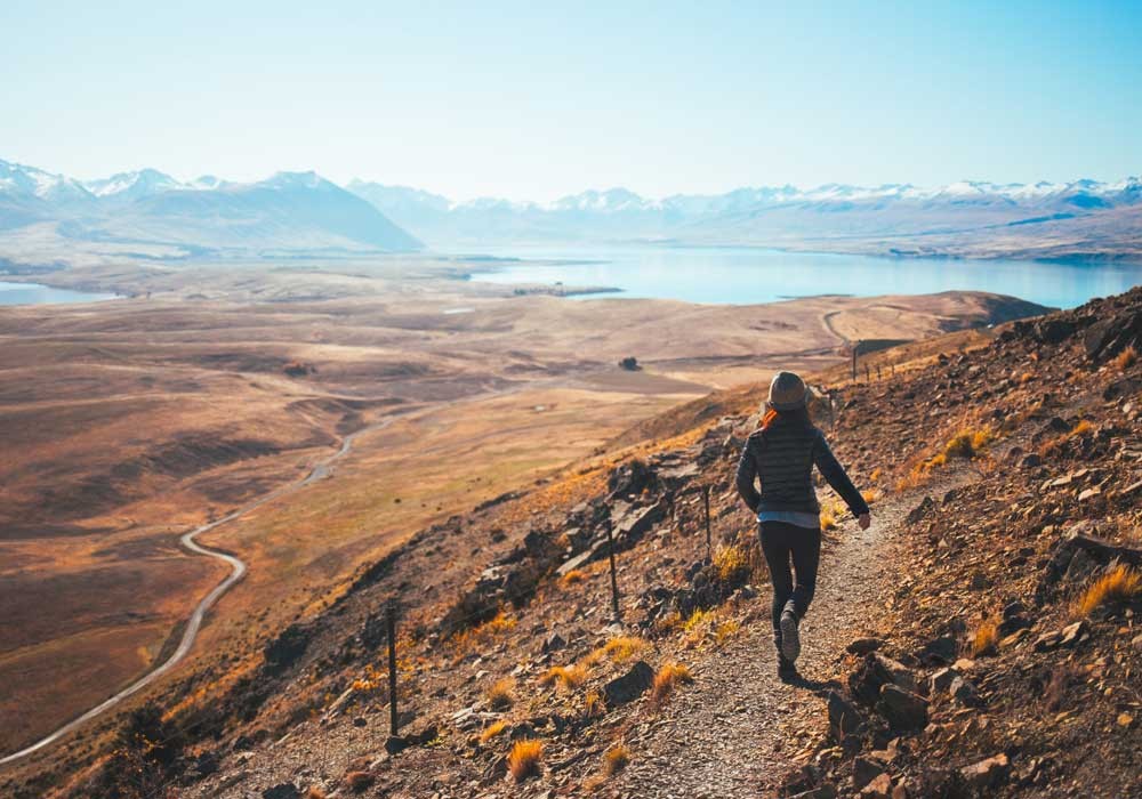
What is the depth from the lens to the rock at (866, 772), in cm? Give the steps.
Edges: (854, 788), (882, 766)
True span across the line of sight: about 31.2 cm
Span in pixels = sqrt((882 - 854)^2 + (788 - 766)^2) = 36 px
Focal length: about 770 px
Depth = focal length * true span / span in pixels = 770 * 31.2 / 36 = 667.3 cm
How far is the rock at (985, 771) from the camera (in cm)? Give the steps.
Edges: (961, 777), (1010, 760)
True span across the line of sight: about 40.0 cm
Span in pixels = sqrt((1010 - 961)^2 + (777 - 760)^2) = 52 px
Depth = focal length * true span / span in pixels = 770 * 40.0 / 52 = 592.3 cm
